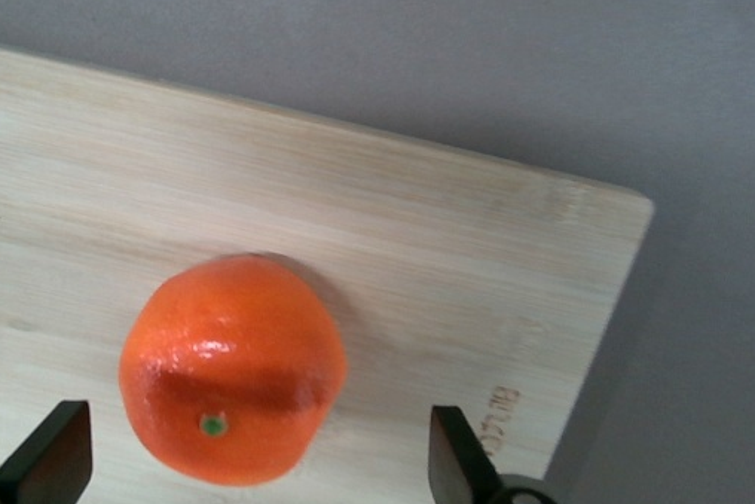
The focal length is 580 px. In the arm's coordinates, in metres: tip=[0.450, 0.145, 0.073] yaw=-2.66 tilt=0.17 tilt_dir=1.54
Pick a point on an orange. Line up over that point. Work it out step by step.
Orange: at (231, 375)
Going straight down, the gripper lands at: (265, 419)
Gap right in the picture ≈ -0.010 m
Gap up in the picture ≈ 0.013 m
Picture right, in the arm's axes = (cos(yaw), sin(yaw)) = (cos(-2.66), sin(-2.66)) = (-0.886, -0.463)
Picture up, in the arm's axes = (-sin(yaw), cos(yaw)) = (0.463, -0.886)
Move = gap right × picture right + gap up × picture up = -0.010 × (-0.886, -0.463) + 0.013 × (0.463, -0.886) = (0.015, -0.007) m
New position = tip + move = (0.450, 0.145) + (0.015, -0.007) = (0.465, 0.138) m
Distance to move = √(0.015² + (-0.007)²) = 0.017 m
Lined up before the move (within 0.02 m)? 0.017 < 0.02, so yes
